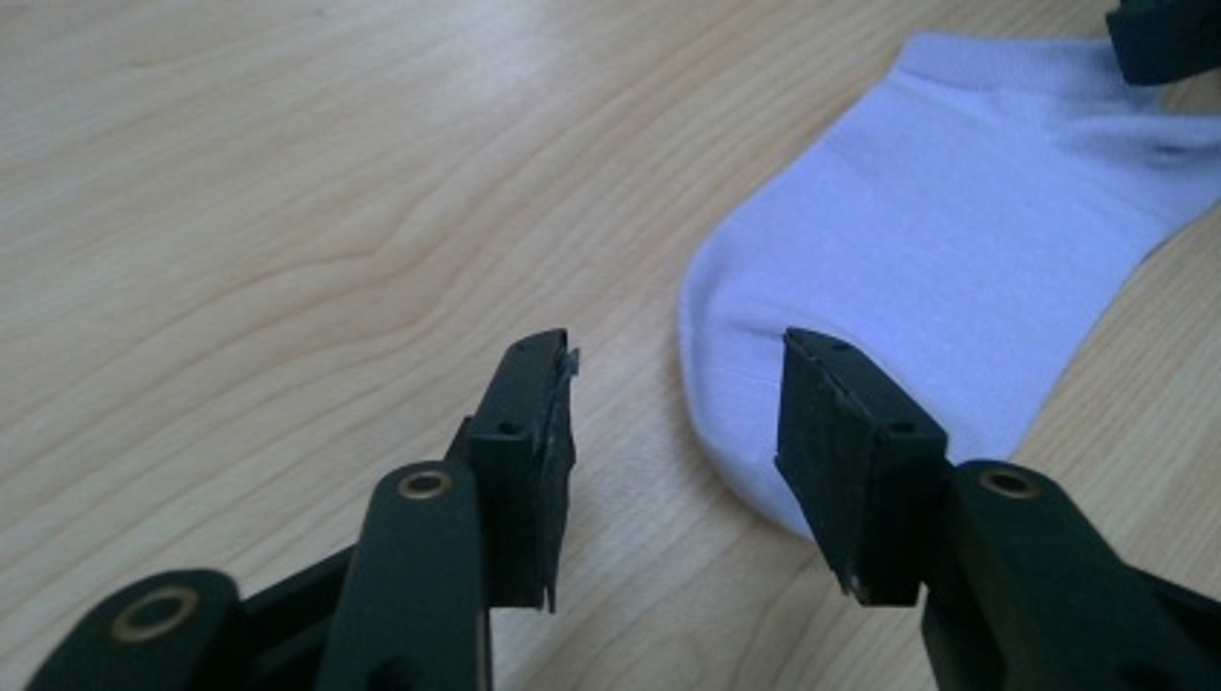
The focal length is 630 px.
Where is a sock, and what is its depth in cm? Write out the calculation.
Position in the image: (943, 243)
Opposite edges: (798, 160), (1059, 373)
Size in pixels = √((1059 − 798)² + (373 − 160)²) = 337 px
Real size ≈ 8.4 cm
Depth = focal length × real size / size in pixels = 630 × 8.4 / 337 = 15.7 cm
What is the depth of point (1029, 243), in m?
0.16
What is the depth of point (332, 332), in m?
0.15
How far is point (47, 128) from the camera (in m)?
0.18
